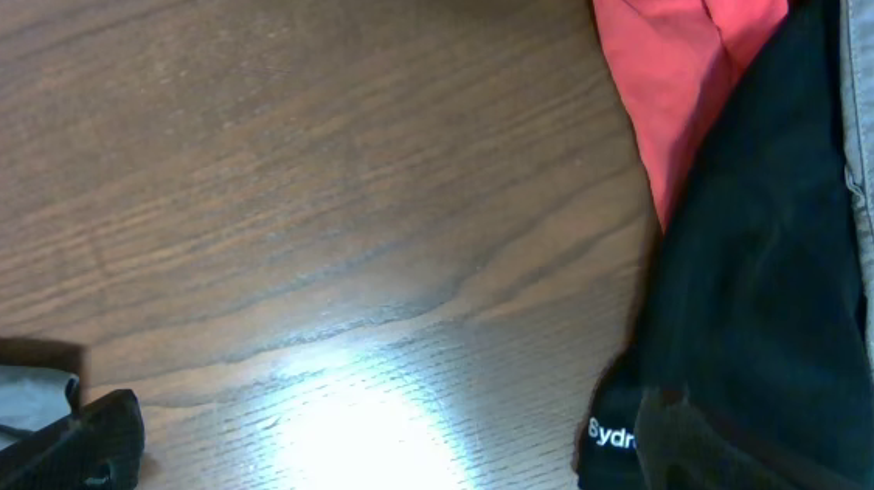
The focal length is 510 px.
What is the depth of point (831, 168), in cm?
21.9
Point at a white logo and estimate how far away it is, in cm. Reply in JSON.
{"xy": [618, 436], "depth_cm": 25.0}
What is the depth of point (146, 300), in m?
0.26
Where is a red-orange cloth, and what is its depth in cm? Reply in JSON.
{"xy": [688, 20], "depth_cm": 22.2}
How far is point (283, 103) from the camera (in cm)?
24.3
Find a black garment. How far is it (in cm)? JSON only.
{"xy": [750, 341], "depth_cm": 23.4}
